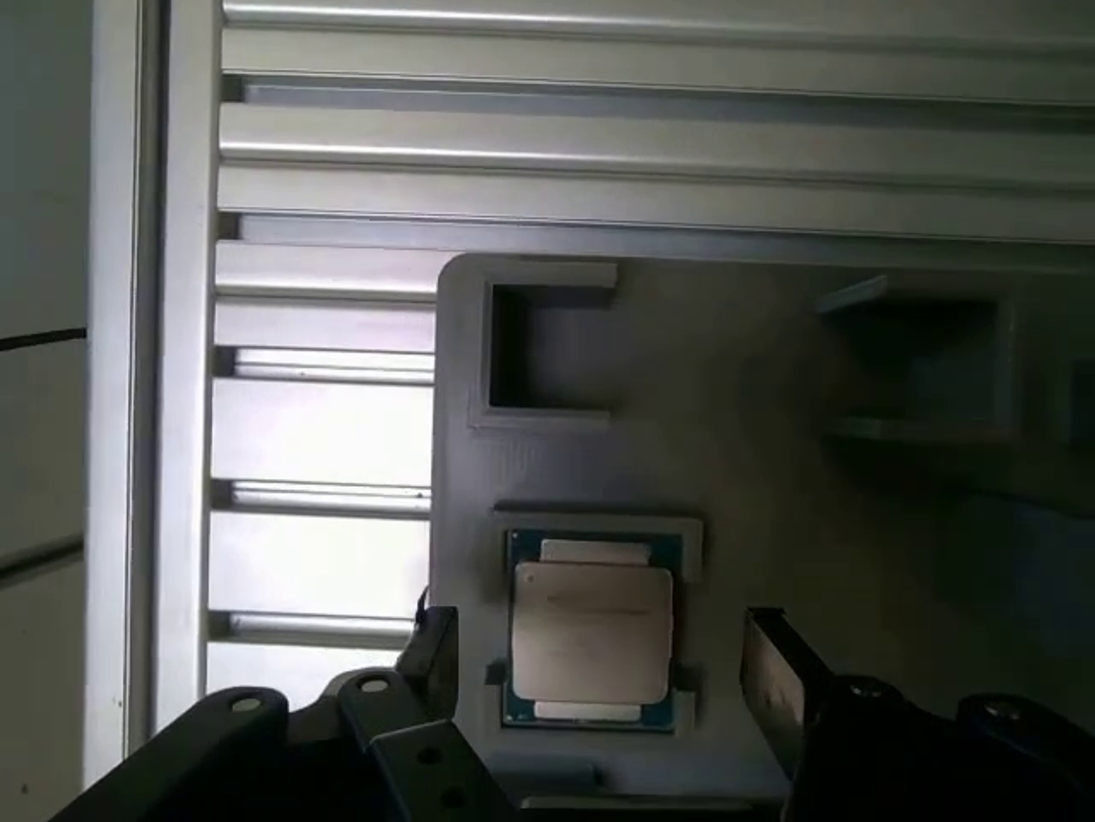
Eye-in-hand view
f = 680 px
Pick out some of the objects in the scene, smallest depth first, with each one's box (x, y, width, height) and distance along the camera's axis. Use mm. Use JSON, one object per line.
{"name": "silver CPU processor", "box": [512, 560, 162, 163], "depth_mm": 179}
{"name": "gray plastic tray", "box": [431, 255, 597, 541], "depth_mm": 191}

